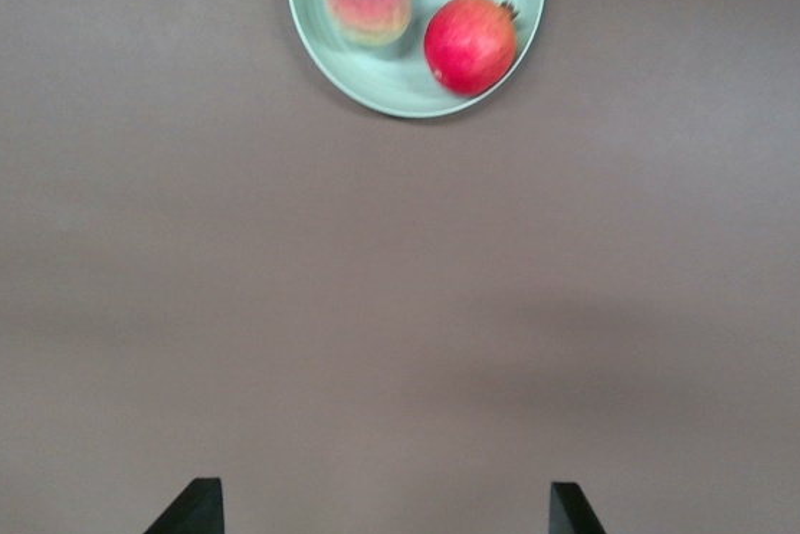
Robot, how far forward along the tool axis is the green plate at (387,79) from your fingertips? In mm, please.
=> 383 millimeters
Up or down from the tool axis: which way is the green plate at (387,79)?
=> up
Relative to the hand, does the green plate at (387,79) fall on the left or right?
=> left
